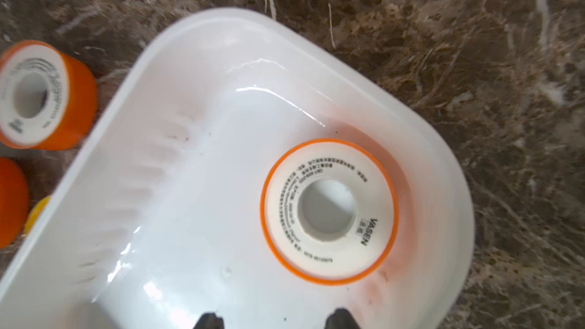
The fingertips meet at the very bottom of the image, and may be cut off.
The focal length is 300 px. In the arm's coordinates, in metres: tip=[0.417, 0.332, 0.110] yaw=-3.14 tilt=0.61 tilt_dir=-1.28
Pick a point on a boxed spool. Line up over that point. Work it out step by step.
Boxed spool: pixel (330, 214)
Where the gripper would land: (299, 274)
Gap right in the image ≈ 0.016 m
Gap up in the image ≈ 0.029 m
Image right, in the arm's axes = (cos(yaw), sin(yaw)) = (cos(-3.14), sin(-3.14)) = (-1.000, -0.002)
Image up, in the arm's axes = (-sin(yaw), cos(yaw)) = (0.002, -1.000)
Move = gap right × image right + gap up × image up = 0.016 × (-1.000, -0.002) + 0.029 × (0.002, -1.000) = (-0.016, -0.029) m
Goal = tip + move = (0.417, 0.332) + (-0.016, -0.029) = (0.401, 0.303) m
Distance to move = √((-0.016)² + (-0.029)²) = 0.033 m
Lined up before the move (within 0.02 m)? 0.033 ≥ 0.02, so no
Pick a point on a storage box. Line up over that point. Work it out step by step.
Storage box: pixel (449, 187)
Where the gripper would land: (299, 274)
Gap right in the image ≈ 0.062 m
Gap up in the image ≈ 0.042 m
Image right, in the arm's axes = (cos(yaw), sin(yaw)) = (cos(-3.14), sin(-3.14)) = (-1.000, -0.002)
Image up, in the arm's axes = (-sin(yaw), cos(yaw)) = (0.002, -1.000)
Move = gap right × image right + gap up × image up = 0.062 × (-1.000, -0.002) + 0.042 × (0.002, -1.000) = (-0.062, -0.042) m
Goal = tip + move = (0.417, 0.332) + (-0.062, -0.042) = (0.355, 0.290) m
Distance to move = √((-0.062)² + (-0.042)²) = 0.075 m
Lined up before the move (within 0.02 m)? 0.075 ≥ 0.02, so no
